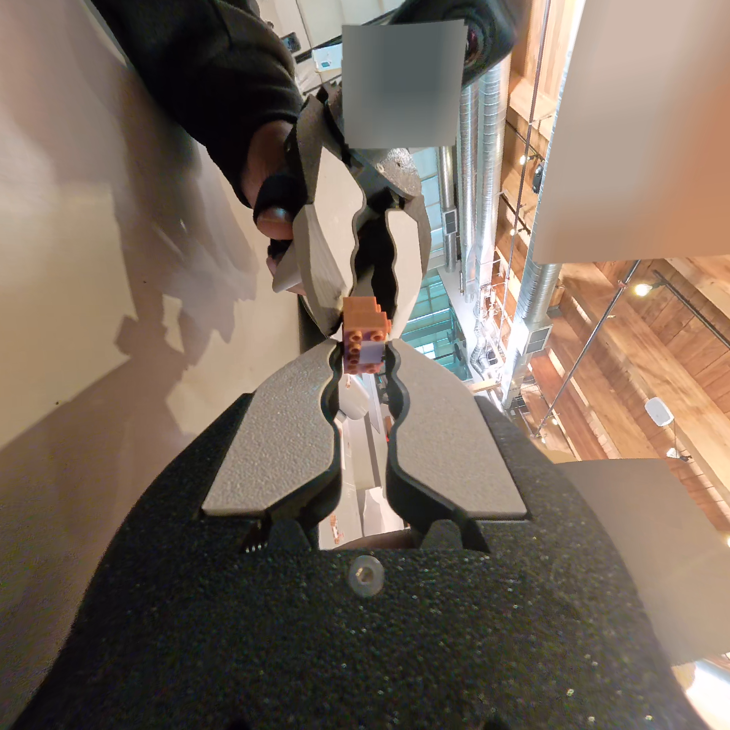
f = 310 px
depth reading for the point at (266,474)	0.070 m.
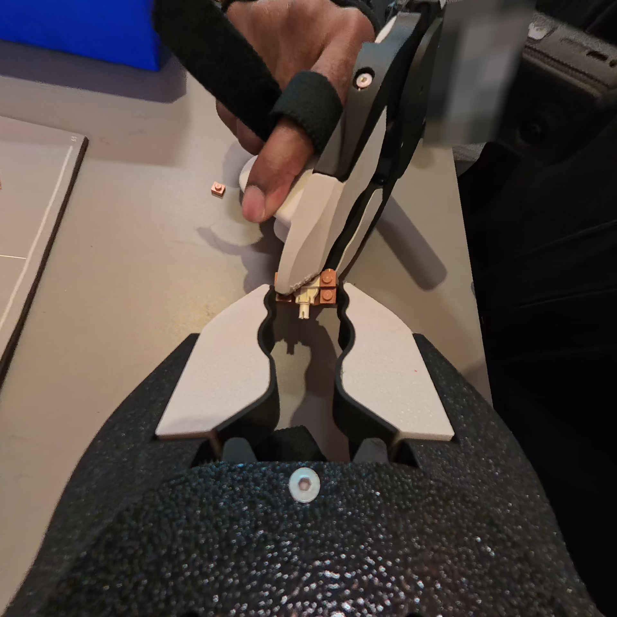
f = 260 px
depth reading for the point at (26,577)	0.041 m.
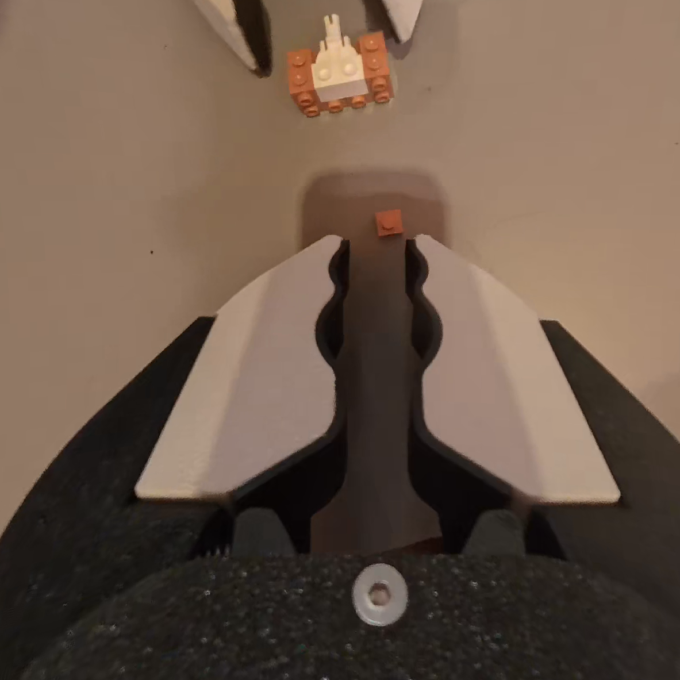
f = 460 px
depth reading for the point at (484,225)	0.144 m.
